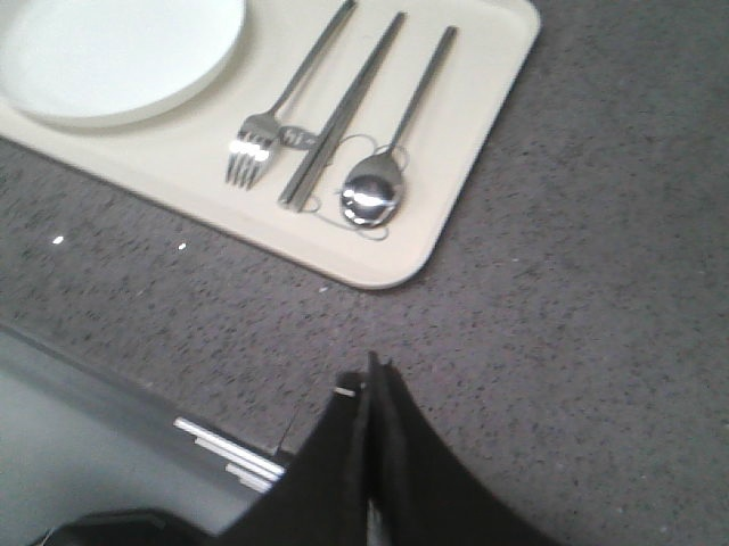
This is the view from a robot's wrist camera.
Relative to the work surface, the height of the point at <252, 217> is 0.0 cm.
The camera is 28.7 cm above the work surface.
